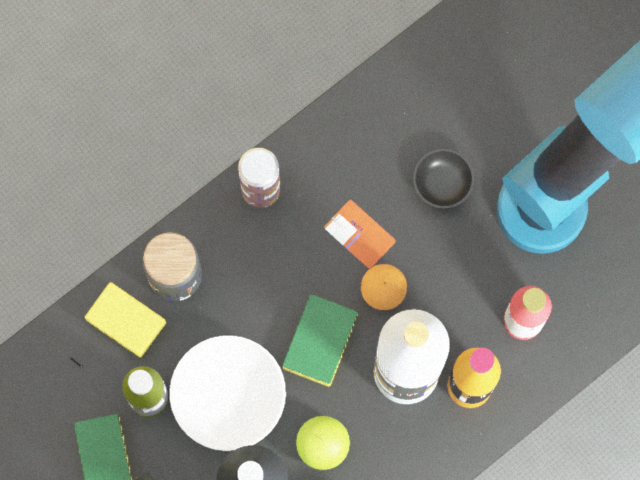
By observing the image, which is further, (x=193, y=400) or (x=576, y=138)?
(x=193, y=400)

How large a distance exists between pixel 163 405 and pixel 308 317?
0.746 feet

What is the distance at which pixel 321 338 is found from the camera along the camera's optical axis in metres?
2.976

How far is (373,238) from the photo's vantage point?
303.2 centimetres

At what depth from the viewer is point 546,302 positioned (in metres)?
2.884

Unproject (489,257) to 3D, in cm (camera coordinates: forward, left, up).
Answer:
(302.8, -23.2, -2.4)

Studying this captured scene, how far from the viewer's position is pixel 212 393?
2984mm

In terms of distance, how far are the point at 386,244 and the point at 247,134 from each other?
2.782 ft

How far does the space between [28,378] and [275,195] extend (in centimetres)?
41.5

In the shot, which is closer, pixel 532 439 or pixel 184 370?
pixel 184 370

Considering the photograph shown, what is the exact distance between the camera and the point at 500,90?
3.077 meters

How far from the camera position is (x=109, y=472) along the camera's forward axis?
9.638ft

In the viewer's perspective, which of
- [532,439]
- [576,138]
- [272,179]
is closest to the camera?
[576,138]

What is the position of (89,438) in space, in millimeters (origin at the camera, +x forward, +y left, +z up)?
(2947, 307, -264)

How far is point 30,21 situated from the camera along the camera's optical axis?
12.694 feet

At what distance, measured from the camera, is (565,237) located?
2.998 metres

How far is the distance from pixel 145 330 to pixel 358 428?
31.5 cm
